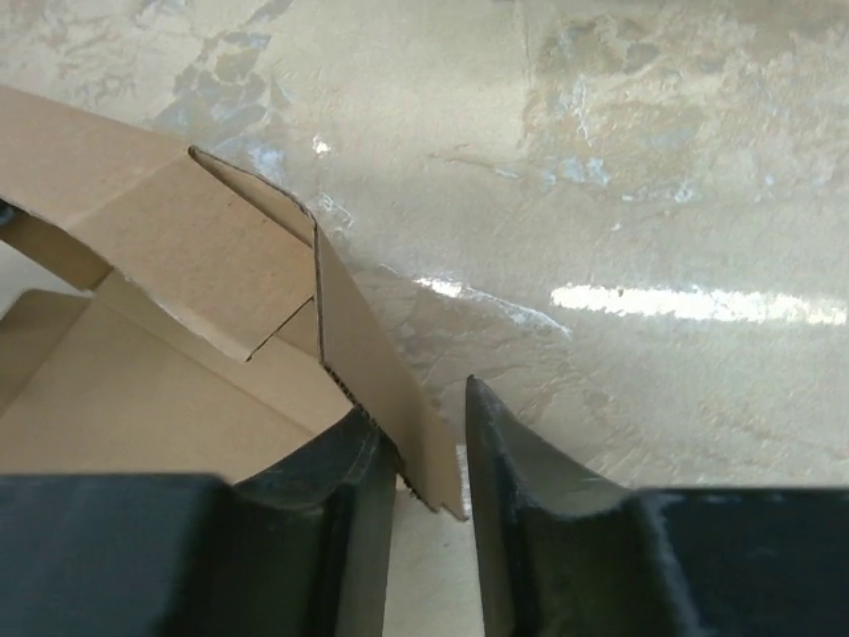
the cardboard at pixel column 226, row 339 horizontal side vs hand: left
